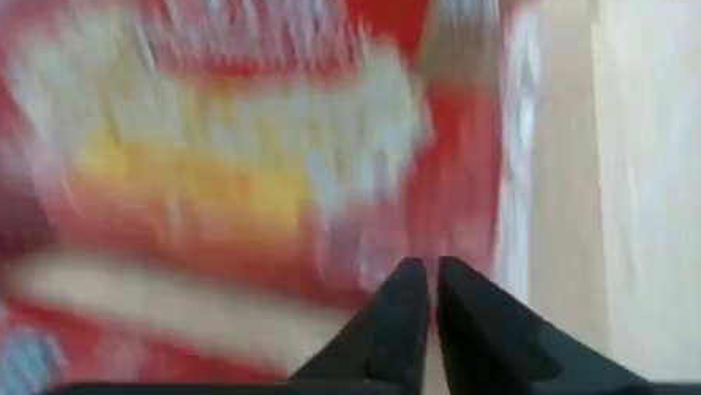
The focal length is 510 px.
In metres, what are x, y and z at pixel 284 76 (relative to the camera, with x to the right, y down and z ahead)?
(-0.019, -0.035, 0.147)

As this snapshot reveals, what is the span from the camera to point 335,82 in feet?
0.476

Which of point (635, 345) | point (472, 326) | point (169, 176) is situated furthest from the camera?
point (169, 176)

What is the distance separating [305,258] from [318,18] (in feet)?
0.240

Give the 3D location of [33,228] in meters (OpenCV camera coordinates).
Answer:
(-0.086, 0.008, 0.143)

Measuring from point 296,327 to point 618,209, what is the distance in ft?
0.296

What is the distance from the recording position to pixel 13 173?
14.6cm

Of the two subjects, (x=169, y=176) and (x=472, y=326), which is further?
(x=169, y=176)

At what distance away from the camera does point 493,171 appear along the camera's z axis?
13.3 cm

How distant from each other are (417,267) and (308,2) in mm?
97

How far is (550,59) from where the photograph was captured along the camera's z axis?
153 mm

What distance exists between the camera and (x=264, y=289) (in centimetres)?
13.3

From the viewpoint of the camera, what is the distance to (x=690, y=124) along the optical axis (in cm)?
13.9

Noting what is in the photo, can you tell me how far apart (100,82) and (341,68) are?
0.240 ft

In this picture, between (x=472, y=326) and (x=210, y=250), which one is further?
(x=210, y=250)

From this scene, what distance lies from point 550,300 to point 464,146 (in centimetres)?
4.5

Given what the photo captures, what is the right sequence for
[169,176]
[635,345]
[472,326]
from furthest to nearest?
[169,176] > [635,345] > [472,326]

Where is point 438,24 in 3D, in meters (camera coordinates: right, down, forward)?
(0.026, -0.051, 0.149)

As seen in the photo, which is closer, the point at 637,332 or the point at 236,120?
the point at 637,332

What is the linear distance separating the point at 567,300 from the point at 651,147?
0.170ft

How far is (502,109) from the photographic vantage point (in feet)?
0.458

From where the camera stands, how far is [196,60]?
153mm

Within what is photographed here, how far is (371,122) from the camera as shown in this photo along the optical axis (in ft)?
0.459
